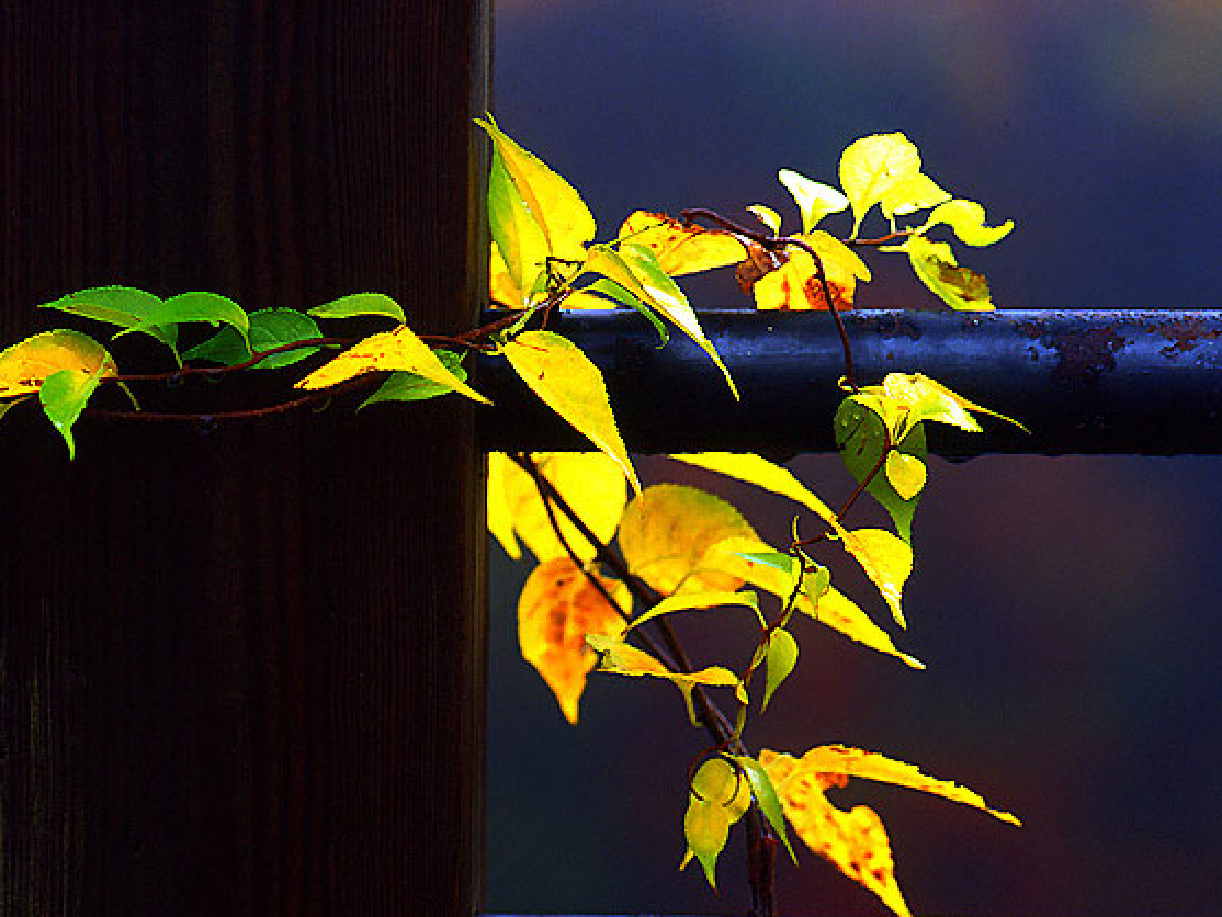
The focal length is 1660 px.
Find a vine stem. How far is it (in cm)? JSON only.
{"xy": [716, 731], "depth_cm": 49.3}
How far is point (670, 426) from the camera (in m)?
0.47
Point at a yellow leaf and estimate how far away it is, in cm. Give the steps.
Location: (858, 823)
Edge pixels: (762, 764), (1016, 825)
Span in the image = sqrt((1016 - 762)^2 + (825 - 764)^2) = 261 px
Actual span: about 7.9 cm
Distance from the camera = focal length * actual span / span in the image = 1660 * 7.9 / 261 = 50.2 cm
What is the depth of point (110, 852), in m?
0.47
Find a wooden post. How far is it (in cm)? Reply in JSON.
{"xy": [244, 172], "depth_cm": 45.9}
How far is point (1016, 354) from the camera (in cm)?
46.8
